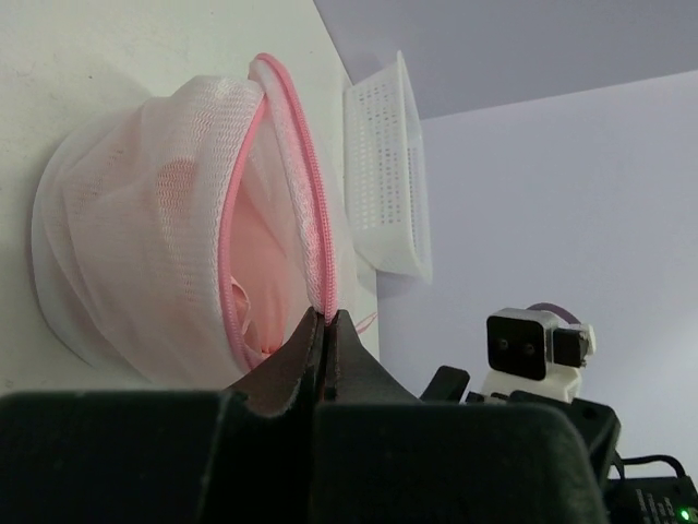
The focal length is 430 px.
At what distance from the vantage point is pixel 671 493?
246 millimetres

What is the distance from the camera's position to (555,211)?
2.605 feet

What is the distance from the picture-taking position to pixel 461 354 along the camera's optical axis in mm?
799

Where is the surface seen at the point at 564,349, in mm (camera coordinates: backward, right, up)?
(-267, 137, -53)

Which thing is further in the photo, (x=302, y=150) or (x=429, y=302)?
(x=429, y=302)

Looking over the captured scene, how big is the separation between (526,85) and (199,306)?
2.781ft

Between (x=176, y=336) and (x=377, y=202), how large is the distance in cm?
49.6

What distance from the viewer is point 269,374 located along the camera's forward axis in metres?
0.09

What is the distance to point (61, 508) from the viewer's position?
29 mm

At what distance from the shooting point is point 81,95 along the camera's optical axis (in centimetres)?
21.5

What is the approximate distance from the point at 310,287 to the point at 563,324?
210 millimetres

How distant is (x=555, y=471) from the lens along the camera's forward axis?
3.0 cm

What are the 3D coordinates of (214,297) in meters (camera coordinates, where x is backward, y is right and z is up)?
(-0.131, -0.041, -0.010)

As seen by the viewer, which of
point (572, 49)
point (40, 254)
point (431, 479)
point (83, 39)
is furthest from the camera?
point (572, 49)

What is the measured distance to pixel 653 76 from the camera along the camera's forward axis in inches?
30.84

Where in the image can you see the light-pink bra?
(267, 257)

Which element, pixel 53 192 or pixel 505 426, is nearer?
pixel 505 426

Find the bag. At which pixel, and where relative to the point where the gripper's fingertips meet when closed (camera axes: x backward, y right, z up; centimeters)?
(142, 240), offset (0.2, -6.5, 2.6)

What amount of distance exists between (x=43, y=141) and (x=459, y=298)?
0.73 metres
